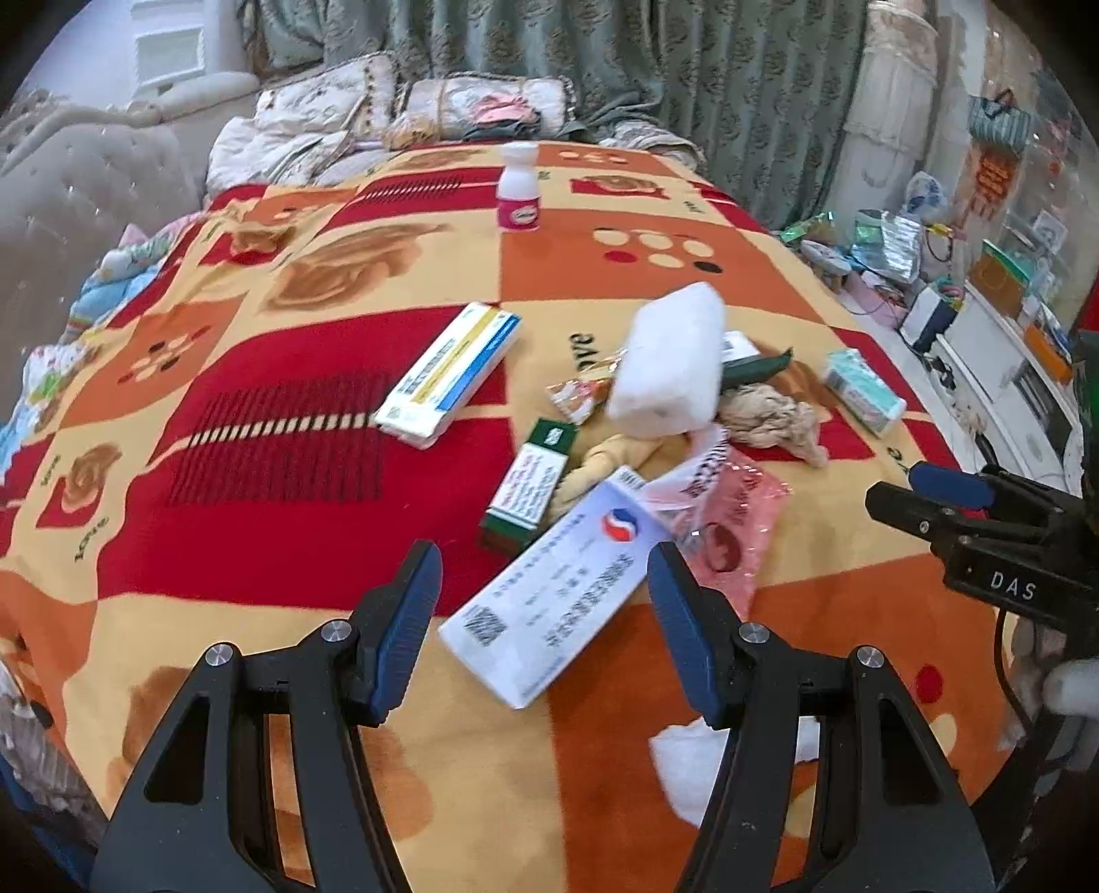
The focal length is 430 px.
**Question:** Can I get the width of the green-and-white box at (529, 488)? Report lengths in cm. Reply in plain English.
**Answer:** To grasp the green-and-white box at (529, 488), the gripper must open about 2.5 centimeters.

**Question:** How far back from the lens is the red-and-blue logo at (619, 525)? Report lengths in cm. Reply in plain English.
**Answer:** Along the camera's viewing axis, the red-and-blue logo at (619, 525) is 19.2 centimeters out.

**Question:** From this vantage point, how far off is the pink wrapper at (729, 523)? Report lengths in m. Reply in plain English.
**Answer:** The distance between the lens and the pink wrapper at (729, 523) is 0.189 meters.

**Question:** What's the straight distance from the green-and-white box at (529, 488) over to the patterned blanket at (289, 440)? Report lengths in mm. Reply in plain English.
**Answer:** The distance from the green-and-white box at (529, 488) to the patterned blanket at (289, 440) is 160 millimeters.

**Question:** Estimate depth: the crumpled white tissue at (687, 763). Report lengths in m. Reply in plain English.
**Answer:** The distance from the camera to the crumpled white tissue at (687, 763) is 0.117 meters.

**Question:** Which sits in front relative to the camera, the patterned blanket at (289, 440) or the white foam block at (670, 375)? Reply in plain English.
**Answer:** Of the white foam block at (670, 375) and the patterned blanket at (289, 440), the one nearer the lens is the white foam block.

